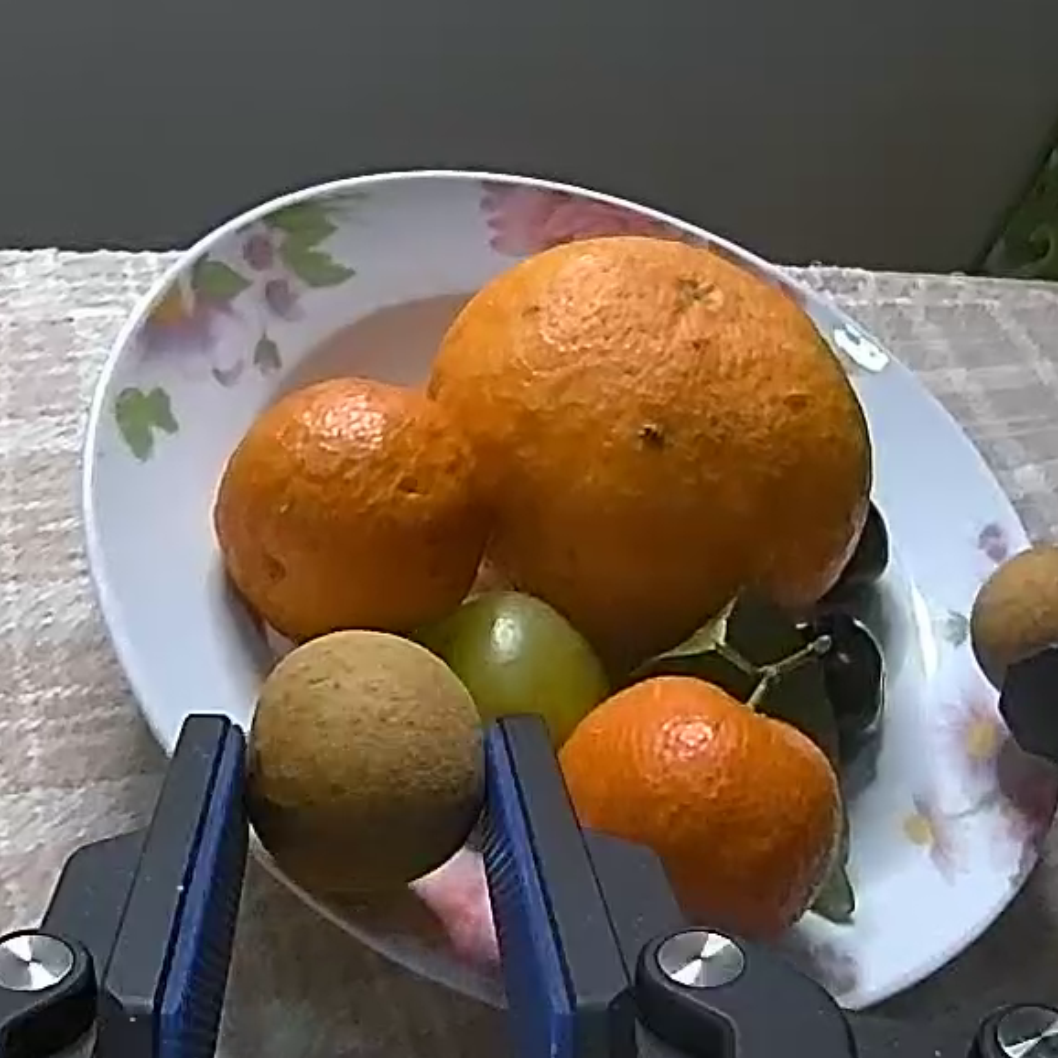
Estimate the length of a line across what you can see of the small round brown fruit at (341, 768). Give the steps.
Real size ~ 2.4 cm
Endpoints: (249, 761), (482, 780)
Size in pixels = sqrt((482 - 249)**2 + (780 - 761)**2) = 234 px
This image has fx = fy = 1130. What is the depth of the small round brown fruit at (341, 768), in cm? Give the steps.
Depth = focal length * real size / size in pixels = 1130 * 2.4 / 234 = 11.6 cm
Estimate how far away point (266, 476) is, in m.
0.151
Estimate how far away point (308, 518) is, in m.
0.148
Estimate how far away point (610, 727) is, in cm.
13.3
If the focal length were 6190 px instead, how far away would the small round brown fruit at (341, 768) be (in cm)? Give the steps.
Depth = focal length * real size / size in pixels = 6190 * 2.4 / 234 = 63.5 cm
